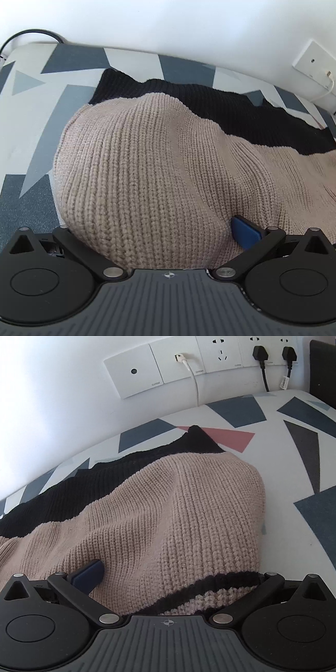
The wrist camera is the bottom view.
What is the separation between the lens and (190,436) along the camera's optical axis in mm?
254

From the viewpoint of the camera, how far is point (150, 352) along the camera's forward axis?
253 mm

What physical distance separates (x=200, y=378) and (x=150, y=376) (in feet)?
0.31

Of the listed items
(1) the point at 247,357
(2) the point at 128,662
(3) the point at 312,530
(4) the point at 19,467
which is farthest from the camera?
(4) the point at 19,467

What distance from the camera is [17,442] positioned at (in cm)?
30.4

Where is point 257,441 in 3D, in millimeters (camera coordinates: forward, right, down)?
(224, 117, -83)

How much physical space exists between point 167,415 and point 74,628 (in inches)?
13.98

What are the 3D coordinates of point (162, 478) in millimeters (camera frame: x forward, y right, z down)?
(155, -4, -20)

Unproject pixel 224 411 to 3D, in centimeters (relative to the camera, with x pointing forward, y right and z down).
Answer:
(29.4, 9.7, -16.1)

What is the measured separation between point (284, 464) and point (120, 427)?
29.8 cm

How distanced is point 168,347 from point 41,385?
0.782 feet

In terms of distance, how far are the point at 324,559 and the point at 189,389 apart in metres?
0.34

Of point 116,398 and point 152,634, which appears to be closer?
point 152,634

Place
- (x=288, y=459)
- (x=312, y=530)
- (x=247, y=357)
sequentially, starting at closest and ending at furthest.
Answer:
1. (x=312, y=530)
2. (x=288, y=459)
3. (x=247, y=357)

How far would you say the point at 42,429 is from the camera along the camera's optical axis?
30.7 centimetres

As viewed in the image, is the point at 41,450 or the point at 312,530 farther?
the point at 41,450

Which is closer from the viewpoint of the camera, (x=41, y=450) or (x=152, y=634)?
(x=152, y=634)

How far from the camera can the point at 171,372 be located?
0.942 feet

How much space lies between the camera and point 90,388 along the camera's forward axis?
280 mm

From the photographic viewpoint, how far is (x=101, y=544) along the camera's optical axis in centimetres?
12.4

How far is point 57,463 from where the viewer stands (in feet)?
1.21

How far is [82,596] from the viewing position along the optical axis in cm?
6.6

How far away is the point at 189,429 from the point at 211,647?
27.6cm
